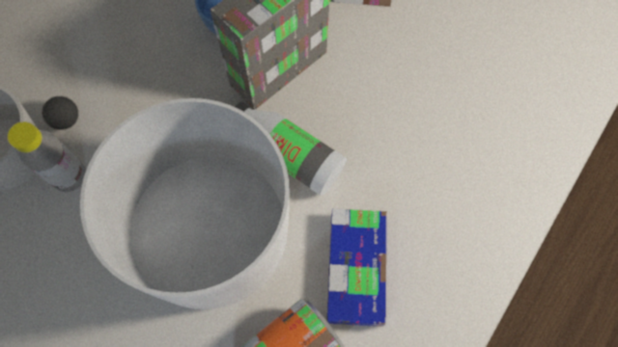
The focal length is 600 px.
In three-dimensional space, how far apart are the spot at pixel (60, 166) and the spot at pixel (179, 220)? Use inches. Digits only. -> 5.8
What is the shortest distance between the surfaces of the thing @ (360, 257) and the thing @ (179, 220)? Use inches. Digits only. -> 2.0
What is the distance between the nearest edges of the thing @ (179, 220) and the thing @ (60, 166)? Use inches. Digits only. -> 2.7
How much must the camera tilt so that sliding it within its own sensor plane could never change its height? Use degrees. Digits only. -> 20
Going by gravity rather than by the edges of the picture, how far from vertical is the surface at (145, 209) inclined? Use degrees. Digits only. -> 90
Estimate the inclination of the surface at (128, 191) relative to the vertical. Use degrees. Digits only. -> 3
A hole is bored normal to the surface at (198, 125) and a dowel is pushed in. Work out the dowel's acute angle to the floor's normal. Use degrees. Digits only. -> 88
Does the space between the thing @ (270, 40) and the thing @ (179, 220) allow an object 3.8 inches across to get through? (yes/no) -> No.
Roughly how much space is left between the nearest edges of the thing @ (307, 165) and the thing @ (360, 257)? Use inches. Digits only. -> 0.8
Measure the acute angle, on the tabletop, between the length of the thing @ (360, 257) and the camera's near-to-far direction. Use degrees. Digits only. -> 3
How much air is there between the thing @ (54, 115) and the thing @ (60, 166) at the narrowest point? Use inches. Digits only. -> 1.3
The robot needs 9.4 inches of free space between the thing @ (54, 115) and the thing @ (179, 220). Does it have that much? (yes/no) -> No.
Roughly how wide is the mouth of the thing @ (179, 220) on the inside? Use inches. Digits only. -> 7.7
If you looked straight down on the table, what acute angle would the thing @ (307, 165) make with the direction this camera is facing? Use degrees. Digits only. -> 55
